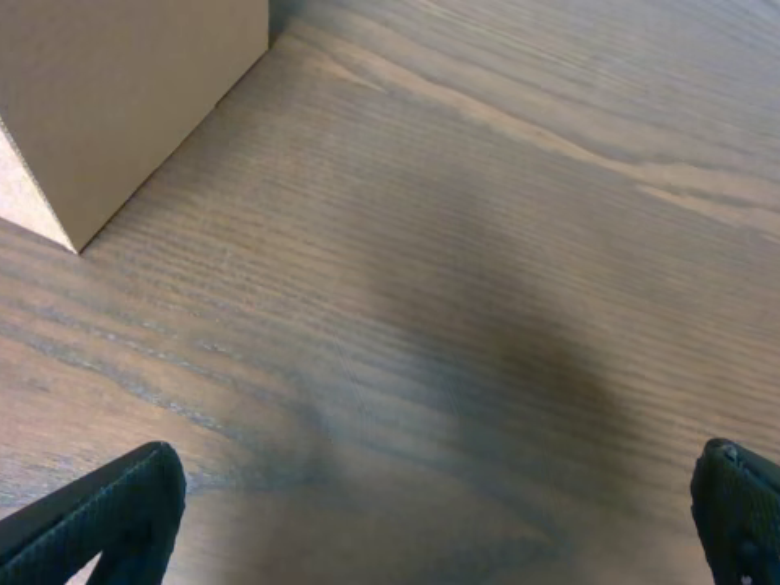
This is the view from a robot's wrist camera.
**Is the box at (70, 86) sitting left or right of the fingertips?**
I'm going with left.

